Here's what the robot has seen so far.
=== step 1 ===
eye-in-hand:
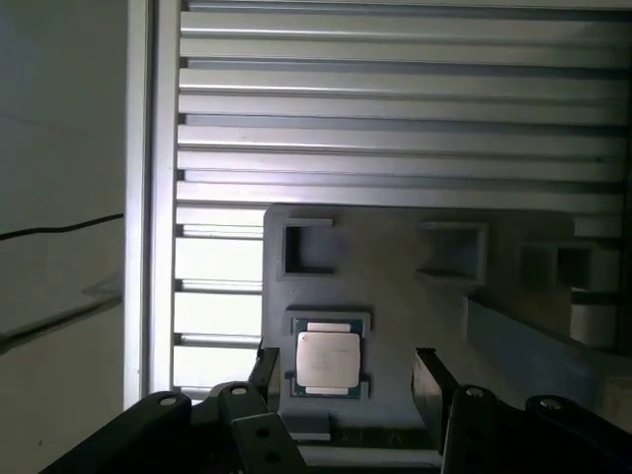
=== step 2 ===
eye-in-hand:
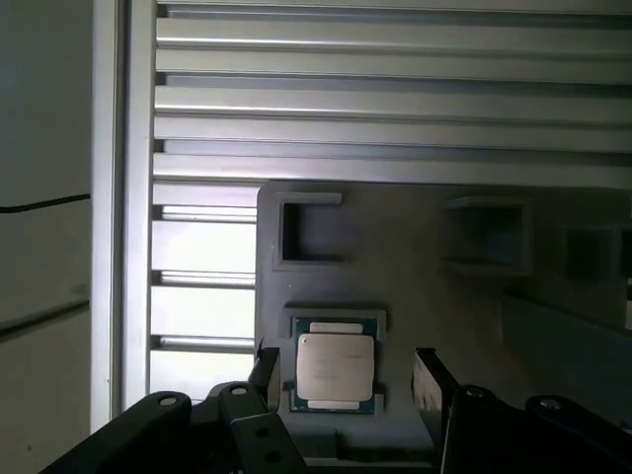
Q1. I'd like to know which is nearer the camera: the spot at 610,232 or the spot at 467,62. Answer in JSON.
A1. {"estimate": "spot at 610,232"}

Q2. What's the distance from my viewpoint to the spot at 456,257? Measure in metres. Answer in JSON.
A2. {"estimate_m": 0.226}

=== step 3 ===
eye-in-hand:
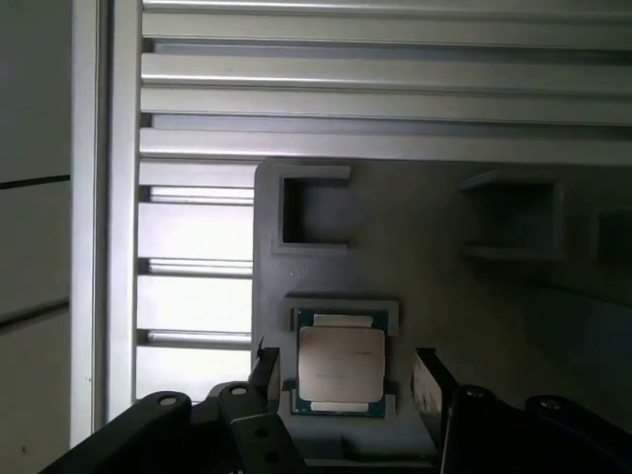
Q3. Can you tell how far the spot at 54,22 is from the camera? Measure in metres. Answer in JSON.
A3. {"estimate_m": 1.022}

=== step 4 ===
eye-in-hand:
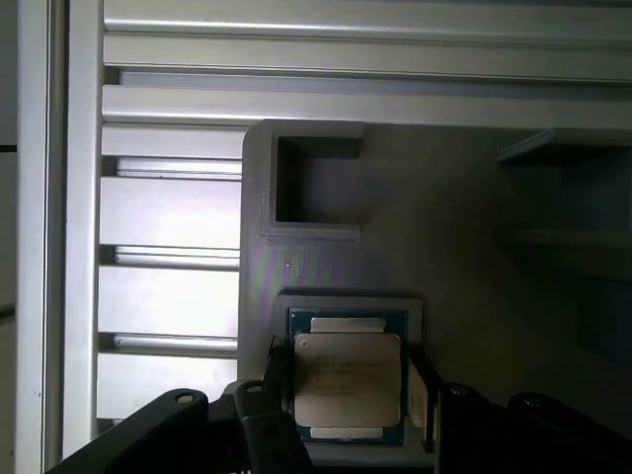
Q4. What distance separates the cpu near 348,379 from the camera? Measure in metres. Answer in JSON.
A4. {"estimate_m": 0.155}

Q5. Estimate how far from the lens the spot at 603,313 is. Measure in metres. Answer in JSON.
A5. {"estimate_m": 0.149}

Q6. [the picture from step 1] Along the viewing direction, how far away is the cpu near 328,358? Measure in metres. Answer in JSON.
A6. {"estimate_m": 0.260}

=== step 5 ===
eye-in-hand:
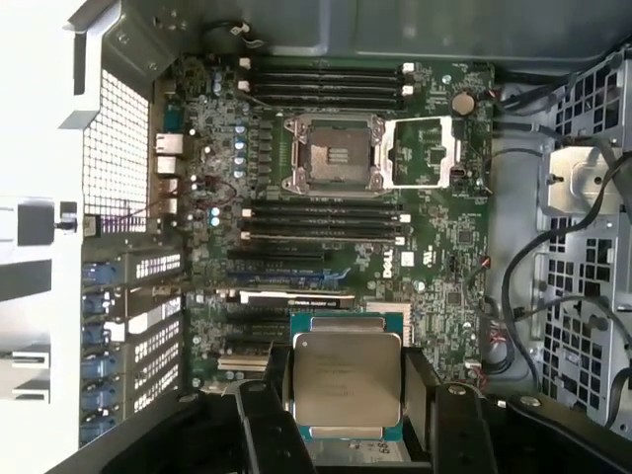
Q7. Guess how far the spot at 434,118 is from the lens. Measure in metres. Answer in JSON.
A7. {"estimate_m": 0.334}

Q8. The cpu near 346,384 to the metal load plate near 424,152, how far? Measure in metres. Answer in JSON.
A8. {"estimate_m": 0.268}

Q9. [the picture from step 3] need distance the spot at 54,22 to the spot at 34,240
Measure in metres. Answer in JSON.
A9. {"estimate_m": 0.582}

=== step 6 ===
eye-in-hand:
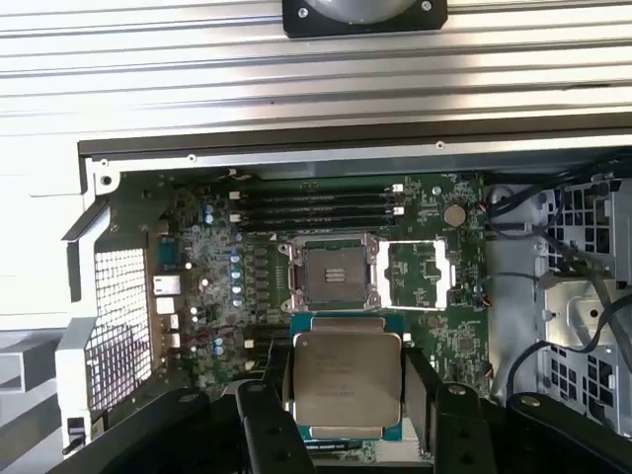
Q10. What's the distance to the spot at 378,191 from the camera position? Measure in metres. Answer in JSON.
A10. {"estimate_m": 0.361}

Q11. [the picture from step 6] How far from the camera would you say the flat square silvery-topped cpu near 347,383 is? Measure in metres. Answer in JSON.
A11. {"estimate_m": 0.155}

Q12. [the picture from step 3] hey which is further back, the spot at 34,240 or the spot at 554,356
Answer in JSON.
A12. {"estimate": "spot at 34,240"}

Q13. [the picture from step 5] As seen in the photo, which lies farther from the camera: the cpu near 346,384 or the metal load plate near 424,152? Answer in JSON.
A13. {"estimate": "metal load plate"}

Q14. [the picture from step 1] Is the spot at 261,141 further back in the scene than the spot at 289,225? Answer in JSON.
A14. {"estimate": true}

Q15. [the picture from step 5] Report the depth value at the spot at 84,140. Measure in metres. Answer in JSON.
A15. {"estimate_m": 0.238}

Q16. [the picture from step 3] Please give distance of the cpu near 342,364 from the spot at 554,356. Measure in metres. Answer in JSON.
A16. {"estimate_m": 0.115}

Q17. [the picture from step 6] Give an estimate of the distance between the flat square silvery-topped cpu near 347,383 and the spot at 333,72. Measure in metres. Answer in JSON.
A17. {"estimate_m": 0.320}

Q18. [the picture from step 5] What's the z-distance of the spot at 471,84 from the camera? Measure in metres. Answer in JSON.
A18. {"estimate_m": 0.363}

